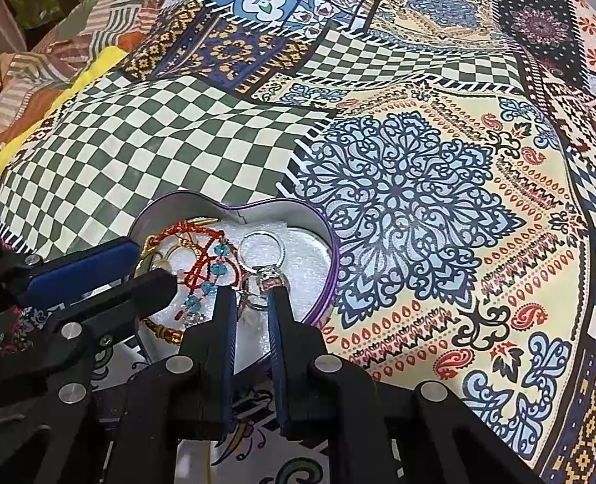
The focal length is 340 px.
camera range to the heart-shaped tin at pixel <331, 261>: 139 millimetres.
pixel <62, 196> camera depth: 191 millimetres.
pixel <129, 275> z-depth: 142 millimetres.
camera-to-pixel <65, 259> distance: 115 millimetres.
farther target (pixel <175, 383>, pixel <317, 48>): Pixel <317, 48>.
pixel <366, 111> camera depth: 212 millimetres.
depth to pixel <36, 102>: 493 millimetres.
